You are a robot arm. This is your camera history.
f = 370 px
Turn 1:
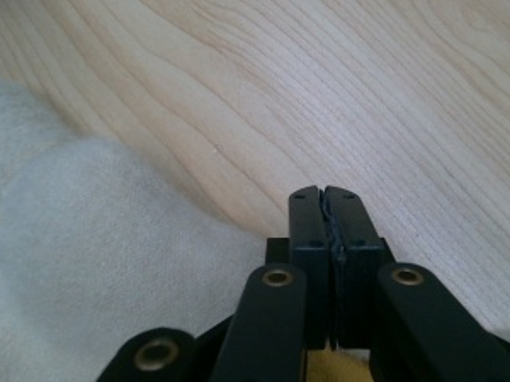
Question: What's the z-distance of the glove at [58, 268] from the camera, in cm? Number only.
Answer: 12.4

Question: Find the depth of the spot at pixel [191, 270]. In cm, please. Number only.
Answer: 11.2

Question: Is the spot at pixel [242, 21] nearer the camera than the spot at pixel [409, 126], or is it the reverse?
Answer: spot at pixel [409, 126]

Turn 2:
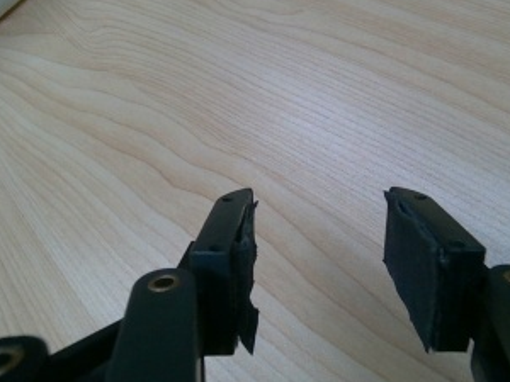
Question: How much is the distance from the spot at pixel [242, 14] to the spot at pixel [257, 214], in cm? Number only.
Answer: 14.0

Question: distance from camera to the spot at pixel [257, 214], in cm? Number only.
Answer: 17.2

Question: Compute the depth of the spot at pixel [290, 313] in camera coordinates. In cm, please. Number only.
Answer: 14.8

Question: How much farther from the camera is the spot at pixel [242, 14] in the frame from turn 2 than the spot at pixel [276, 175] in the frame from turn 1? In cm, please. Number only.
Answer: 10.1

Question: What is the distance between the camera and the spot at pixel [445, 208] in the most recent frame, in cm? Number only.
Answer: 14.5

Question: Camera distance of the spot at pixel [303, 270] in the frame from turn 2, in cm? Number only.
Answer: 15.3

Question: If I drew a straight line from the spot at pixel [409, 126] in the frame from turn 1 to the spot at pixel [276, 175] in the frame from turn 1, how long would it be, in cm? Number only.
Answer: 5.4

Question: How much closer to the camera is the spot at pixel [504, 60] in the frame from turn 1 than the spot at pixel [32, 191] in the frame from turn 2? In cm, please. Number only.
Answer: 8.8

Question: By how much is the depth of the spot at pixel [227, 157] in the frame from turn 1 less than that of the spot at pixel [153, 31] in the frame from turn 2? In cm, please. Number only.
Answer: 11.9

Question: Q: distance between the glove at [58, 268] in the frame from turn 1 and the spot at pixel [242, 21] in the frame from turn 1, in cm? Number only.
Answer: 12.0

